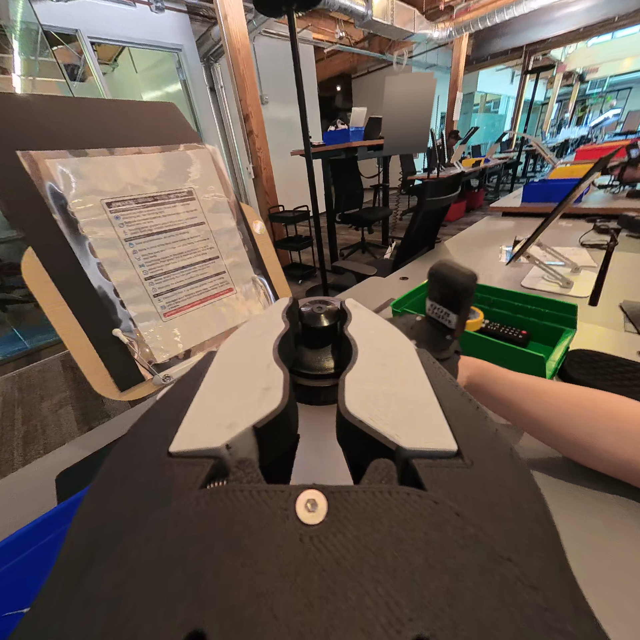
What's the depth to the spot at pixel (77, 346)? 1.1 feet
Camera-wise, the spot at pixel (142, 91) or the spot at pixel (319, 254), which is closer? The spot at pixel (319, 254)
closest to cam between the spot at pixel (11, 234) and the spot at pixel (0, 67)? The spot at pixel (0, 67)
